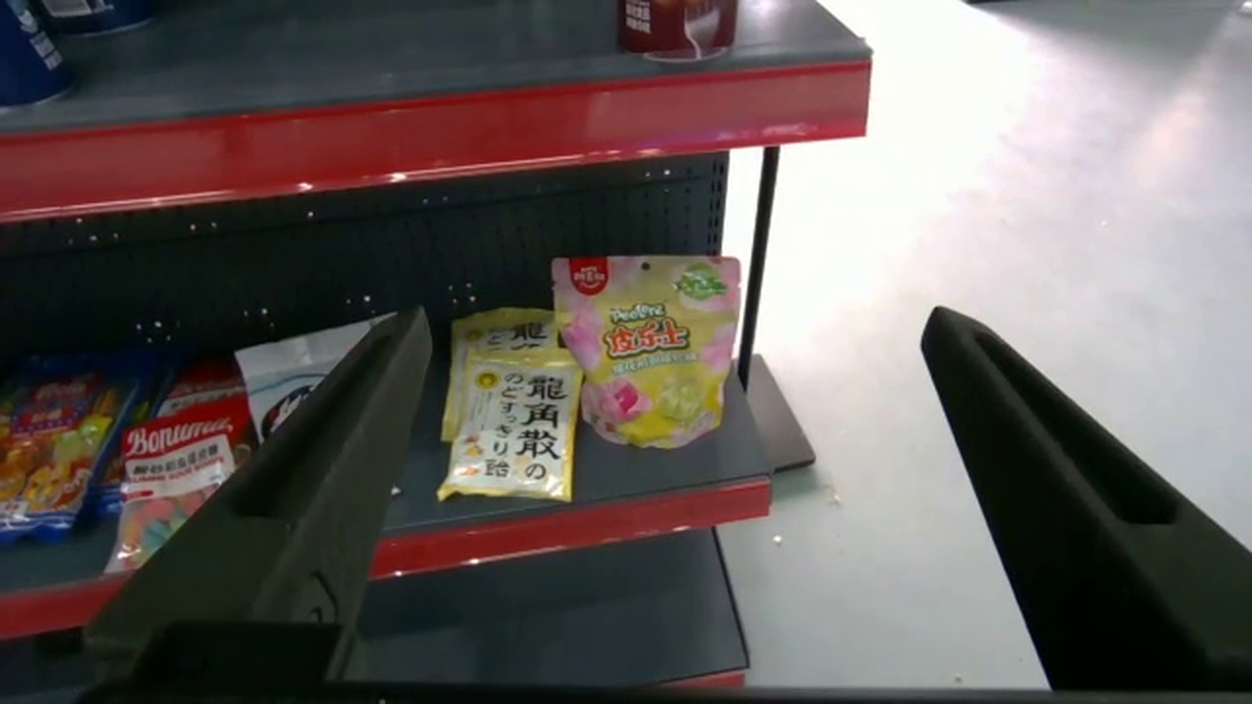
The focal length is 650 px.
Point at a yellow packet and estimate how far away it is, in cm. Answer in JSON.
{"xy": [519, 384], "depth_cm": 72.8}
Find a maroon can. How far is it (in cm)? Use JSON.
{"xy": [675, 30], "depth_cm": 33.1}
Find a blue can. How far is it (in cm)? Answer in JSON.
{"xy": [42, 61], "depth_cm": 32.6}
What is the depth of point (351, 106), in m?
0.32
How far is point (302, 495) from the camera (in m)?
0.08
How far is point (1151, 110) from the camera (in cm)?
212.1
